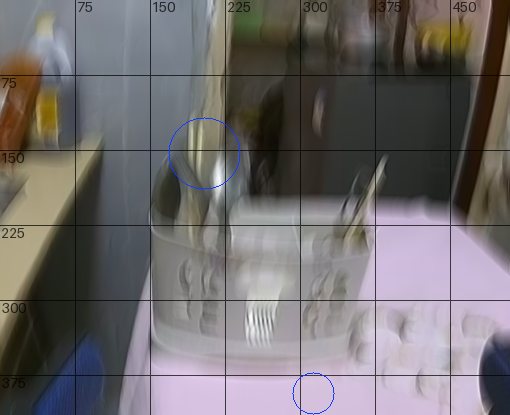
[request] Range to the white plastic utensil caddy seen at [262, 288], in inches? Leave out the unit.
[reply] 14.4
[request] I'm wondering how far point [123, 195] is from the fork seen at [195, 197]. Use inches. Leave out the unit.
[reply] 25.9
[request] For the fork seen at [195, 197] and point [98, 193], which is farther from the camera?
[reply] point [98, 193]
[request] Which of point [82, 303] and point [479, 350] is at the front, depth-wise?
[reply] point [479, 350]
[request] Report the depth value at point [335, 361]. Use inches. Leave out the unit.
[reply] 16.4
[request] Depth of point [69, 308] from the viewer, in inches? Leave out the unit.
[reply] 42.6
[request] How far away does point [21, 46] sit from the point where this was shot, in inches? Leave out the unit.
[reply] 32.6
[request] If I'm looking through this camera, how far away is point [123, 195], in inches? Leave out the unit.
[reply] 39.0
